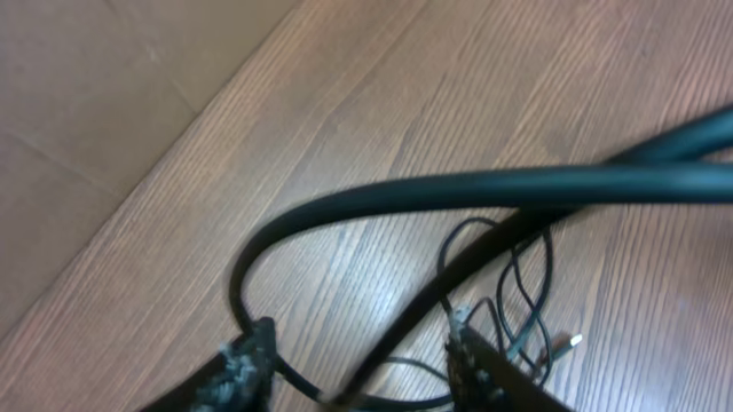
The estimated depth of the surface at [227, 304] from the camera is 42 centimetres.
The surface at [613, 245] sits 44 centimetres from the camera.
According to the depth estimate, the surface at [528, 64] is 53 centimetres from the camera.
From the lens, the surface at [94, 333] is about 42 centimetres away.
